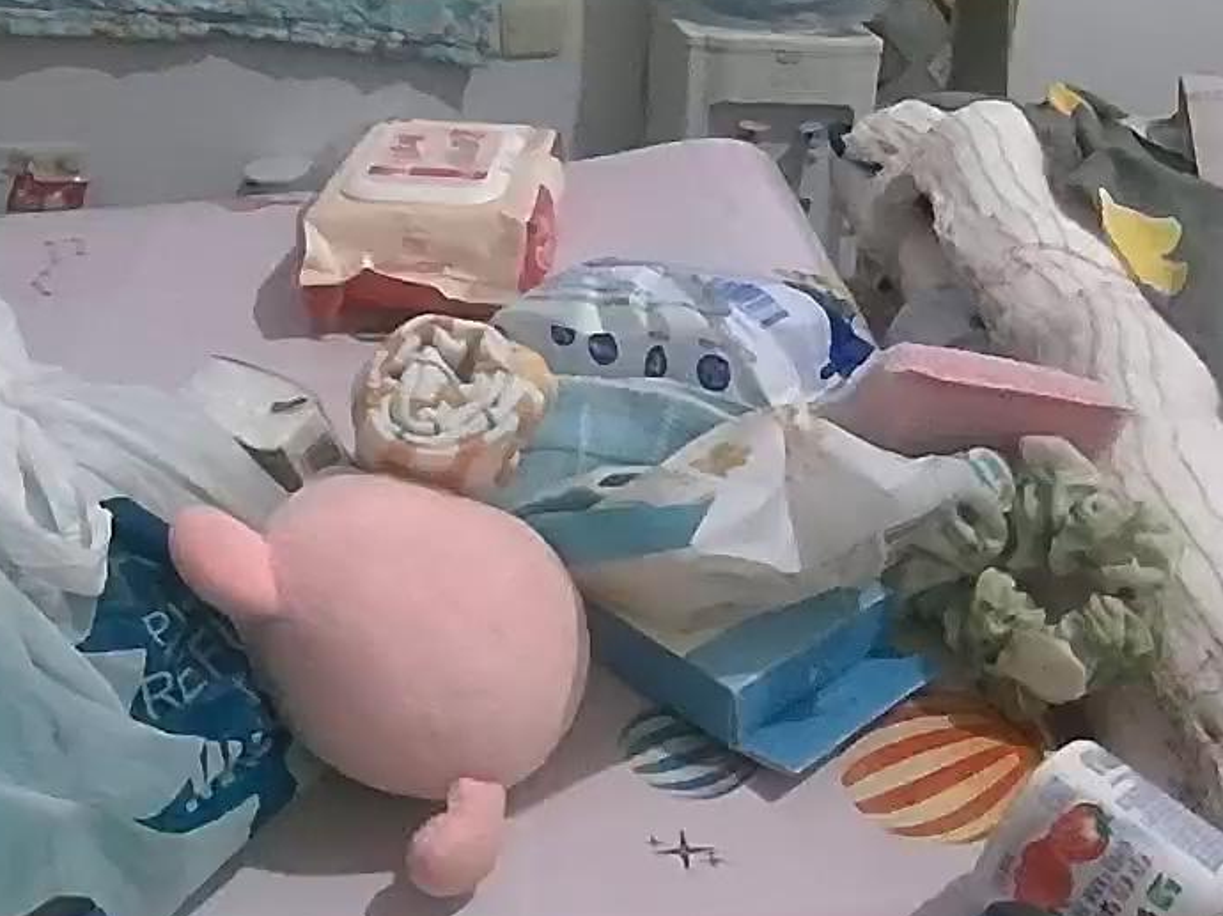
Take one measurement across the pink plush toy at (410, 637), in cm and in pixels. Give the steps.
Real size: about 7.8 cm
Opposite edges: (293, 729), (539, 537)
Apparent size = sqrt((539 - 293)^2 + (729 - 537)^2) = 312 px
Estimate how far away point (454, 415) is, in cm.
34.1
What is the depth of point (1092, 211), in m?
0.529
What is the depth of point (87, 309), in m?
0.626
